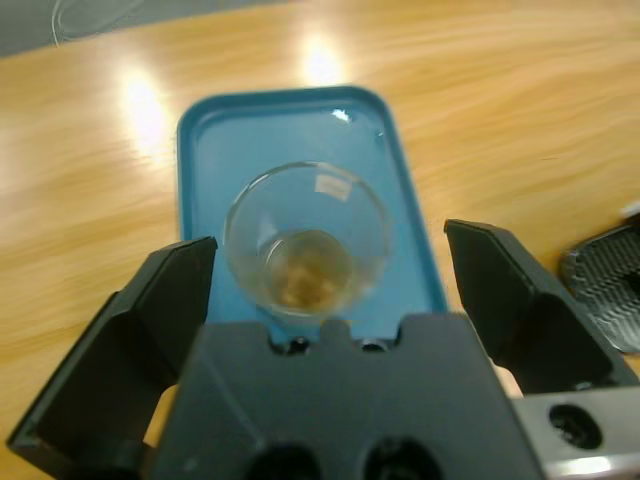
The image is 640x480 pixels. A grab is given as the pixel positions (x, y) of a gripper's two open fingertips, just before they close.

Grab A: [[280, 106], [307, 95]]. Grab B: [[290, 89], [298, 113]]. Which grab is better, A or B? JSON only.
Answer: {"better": "B", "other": "too_narrow"}

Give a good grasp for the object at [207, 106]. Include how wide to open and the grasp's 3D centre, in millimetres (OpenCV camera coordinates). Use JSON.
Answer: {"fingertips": [[264, 86], [272, 120]], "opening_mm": 36, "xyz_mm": [-48, -129, 246]}

